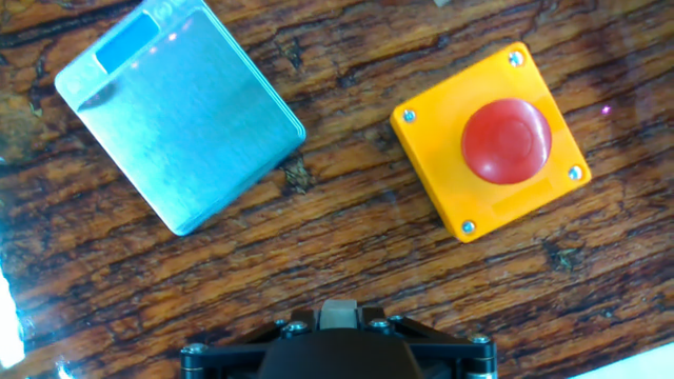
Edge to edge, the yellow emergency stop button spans 0.072 metres.
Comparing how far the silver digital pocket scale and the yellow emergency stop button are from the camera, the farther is the silver digital pocket scale.
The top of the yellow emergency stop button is 0.087 metres above the table.
